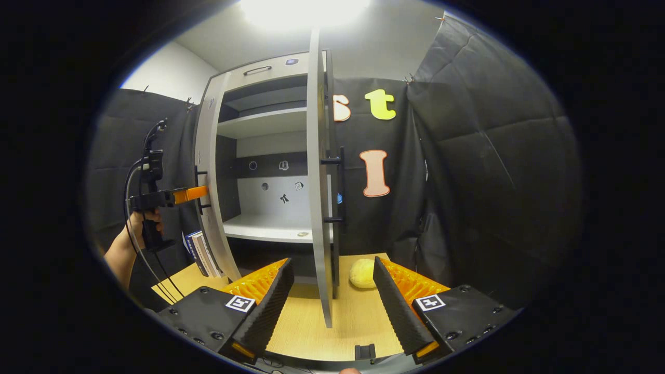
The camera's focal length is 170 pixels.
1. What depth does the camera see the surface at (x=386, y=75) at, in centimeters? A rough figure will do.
96
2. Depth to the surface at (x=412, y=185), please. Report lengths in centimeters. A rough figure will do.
95
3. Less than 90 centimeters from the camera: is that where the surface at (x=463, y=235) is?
yes
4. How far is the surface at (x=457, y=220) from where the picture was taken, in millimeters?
596
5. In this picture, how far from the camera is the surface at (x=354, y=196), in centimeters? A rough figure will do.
104
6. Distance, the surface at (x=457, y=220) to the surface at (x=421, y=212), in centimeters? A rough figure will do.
34
